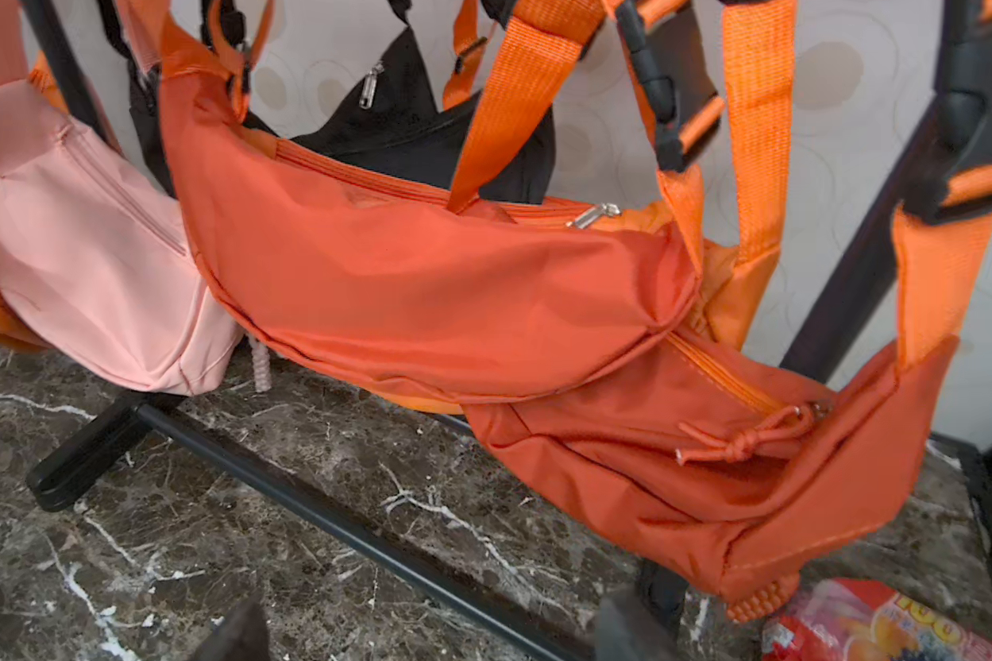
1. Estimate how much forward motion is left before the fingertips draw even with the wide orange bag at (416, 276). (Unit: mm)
187 mm.
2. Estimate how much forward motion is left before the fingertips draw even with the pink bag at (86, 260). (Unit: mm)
321 mm.
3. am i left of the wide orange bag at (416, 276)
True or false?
False.
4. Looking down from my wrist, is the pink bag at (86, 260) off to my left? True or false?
True.
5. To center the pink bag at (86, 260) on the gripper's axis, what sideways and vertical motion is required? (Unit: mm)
270 mm left, 58 mm down.
